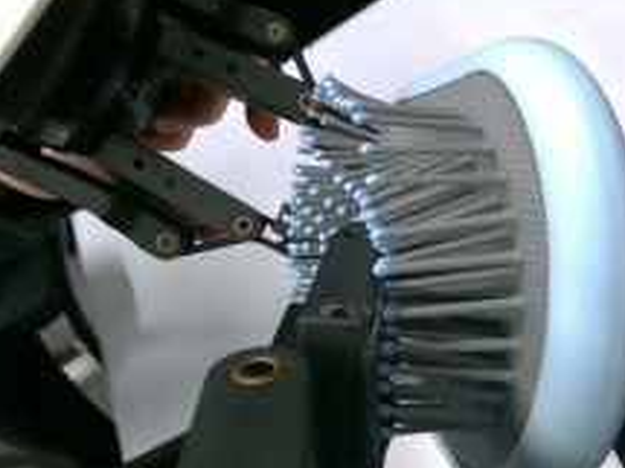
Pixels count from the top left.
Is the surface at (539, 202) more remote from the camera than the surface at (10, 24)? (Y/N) N
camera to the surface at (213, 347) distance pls ~43.8 centimeters
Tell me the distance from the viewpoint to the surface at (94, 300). ~52.0 centimeters
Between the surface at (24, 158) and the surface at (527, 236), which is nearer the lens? the surface at (527, 236)
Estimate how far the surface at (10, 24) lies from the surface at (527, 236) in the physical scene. ~11.7 centimeters
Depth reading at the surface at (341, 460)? ~7.7 centimeters
